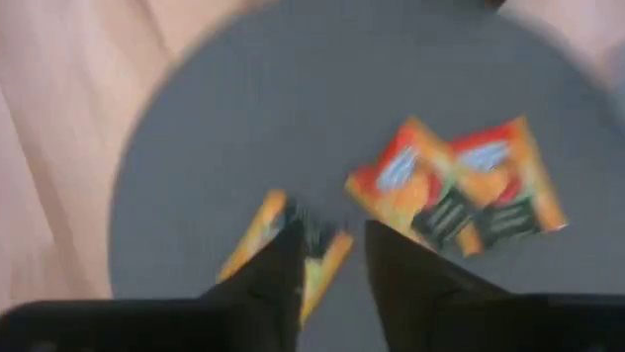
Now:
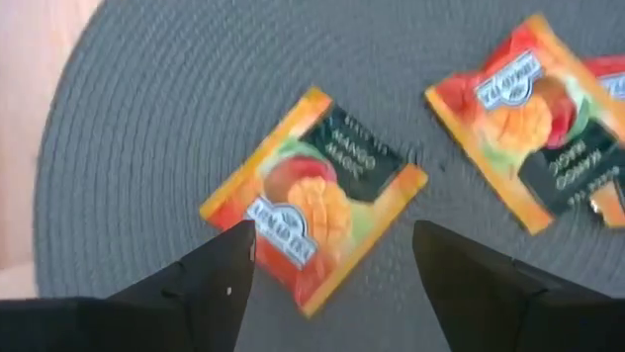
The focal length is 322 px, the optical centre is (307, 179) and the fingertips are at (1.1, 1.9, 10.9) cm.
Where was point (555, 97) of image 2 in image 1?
[428, 174]
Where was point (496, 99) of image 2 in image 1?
[391, 181]
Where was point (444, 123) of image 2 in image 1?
[360, 201]
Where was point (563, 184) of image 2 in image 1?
[439, 230]
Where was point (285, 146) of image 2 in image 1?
[261, 230]
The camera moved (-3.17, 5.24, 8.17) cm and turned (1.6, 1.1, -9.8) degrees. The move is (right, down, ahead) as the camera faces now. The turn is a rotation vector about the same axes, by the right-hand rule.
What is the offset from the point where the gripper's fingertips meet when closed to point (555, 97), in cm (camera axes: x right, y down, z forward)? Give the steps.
In image 1: (428, 174)
Lens distortion: small
With the camera's turn undone = (428, 174) rotated by (-1.6, -1.1, 9.8) degrees = (419, 203)
Shift in x = 419 - 555 = -136 px
Pixels from centre = 419 - 307 = 112 px
Depth = (focal length * move right - pixels from centre * move ahead) / shift = (322 * (-3.17) - 112 * 8.17) / (-136) = (-1020.74 - 915.04) / (-136) = -1935.78 / (-136) = 14.2 cm
Right of the camera ~ 11.1 cm
Down from the camera ~ -3.7 cm
From the fingertips = (right, down, depth) - fingertips = (11.1, -3.7, 14.2) - (1.1, 1.9, 10.9) = (10.0, -5.6, 3.3) cm
Would closing now pinch that exact spot? no
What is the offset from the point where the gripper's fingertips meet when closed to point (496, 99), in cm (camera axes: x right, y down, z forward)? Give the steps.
In image 1: (391, 181)
Lens distortion: small
With the camera's turn undone = (391, 181) rotated by (-1.6, -1.1, 9.8) degrees = (382, 204)
Shift in x = 382 - 496 = -114 px
Pixels from centre = 382 - 307 = 75 px
Depth = (focal length * move right - pixels from centre * move ahead) / shift = (322 * (-3.17) - 75 * 8.17) / (-114) = (-1020.74 - 612.75) / (-114) = -1633.49 / (-114) = 14.3 cm
Right of the camera = (x - centre x) * depth / focal length = (496 - 307) * 14.3 / 322 = 8.4 cm
Down from the camera = (y - centre y) * depth / focal length = (99 - 179) * 14.3 / 322 = -3.6 cm
From the fingertips = (right, down, depth) - fingertips = (8.4, -3.6, 14.3) - (1.1, 1.9, 10.9) = (7.3, -5.5, 3.4) cm
Would closing now pinch that exact spot? no
